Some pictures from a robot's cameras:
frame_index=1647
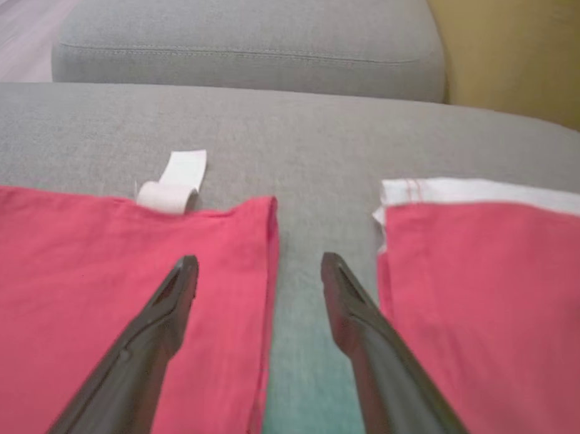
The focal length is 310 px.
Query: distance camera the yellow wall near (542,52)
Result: 13.1 inches
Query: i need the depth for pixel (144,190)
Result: 6.8 inches
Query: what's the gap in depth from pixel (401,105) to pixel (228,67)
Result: 3.9 inches
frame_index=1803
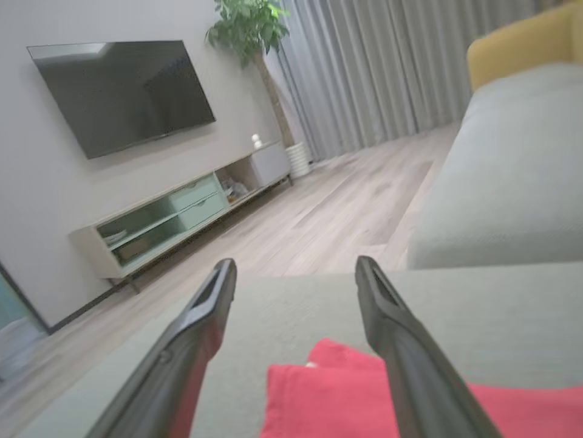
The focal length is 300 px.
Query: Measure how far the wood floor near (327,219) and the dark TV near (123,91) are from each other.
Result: 68.0 inches
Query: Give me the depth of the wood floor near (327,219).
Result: 71.6 inches
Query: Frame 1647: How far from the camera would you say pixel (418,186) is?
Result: 6.3 inches
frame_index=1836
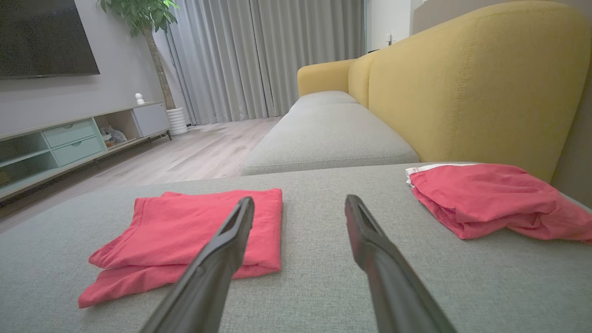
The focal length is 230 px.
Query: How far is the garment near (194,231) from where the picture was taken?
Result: 10.4 inches
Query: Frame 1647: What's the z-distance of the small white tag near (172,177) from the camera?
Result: 7.3 inches
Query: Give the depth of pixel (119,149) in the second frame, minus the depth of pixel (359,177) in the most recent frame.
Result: 66.8 inches
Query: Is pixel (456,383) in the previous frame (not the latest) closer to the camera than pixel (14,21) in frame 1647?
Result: Yes
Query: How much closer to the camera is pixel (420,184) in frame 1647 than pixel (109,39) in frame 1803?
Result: 81.8 inches
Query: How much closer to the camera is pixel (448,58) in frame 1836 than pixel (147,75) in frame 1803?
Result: 71.4 inches
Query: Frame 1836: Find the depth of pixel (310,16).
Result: 121.1 inches
